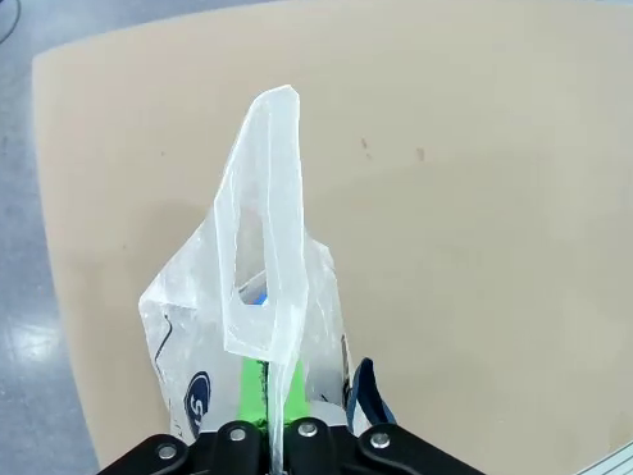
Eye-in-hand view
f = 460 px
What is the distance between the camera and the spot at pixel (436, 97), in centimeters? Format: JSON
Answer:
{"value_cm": 46.9}
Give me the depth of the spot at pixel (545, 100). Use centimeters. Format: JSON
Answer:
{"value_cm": 49.1}
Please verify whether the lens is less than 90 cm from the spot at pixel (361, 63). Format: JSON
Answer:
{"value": true}
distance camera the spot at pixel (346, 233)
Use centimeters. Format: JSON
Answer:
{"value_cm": 44.2}
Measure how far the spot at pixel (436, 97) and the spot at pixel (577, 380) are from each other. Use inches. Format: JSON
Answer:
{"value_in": 14.2}
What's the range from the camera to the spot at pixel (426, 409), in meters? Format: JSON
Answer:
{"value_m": 0.439}
